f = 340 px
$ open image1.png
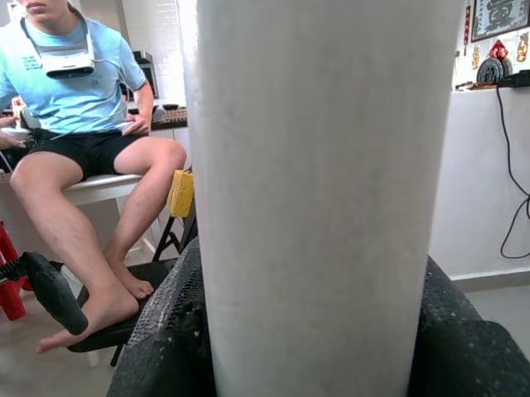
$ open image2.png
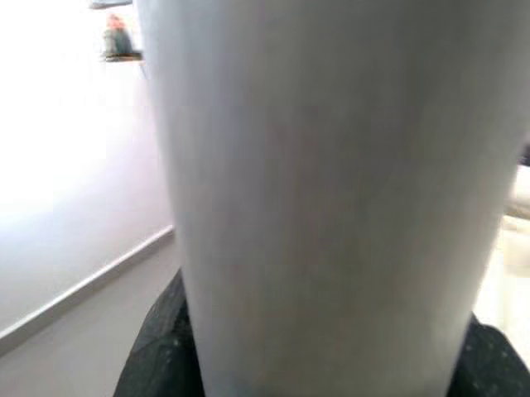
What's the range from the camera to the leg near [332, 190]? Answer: Approximately 5.2 centimetres
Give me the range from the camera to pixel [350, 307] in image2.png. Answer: Approximately 5.9 centimetres
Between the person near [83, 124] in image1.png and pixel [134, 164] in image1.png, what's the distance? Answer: Approximately 27.0 centimetres
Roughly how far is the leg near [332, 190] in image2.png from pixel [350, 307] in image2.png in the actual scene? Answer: Approximately 2.2 centimetres
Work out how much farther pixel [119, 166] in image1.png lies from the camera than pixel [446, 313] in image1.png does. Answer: Approximately 112.9 centimetres
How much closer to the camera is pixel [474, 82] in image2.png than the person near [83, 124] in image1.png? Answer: 118.8 centimetres
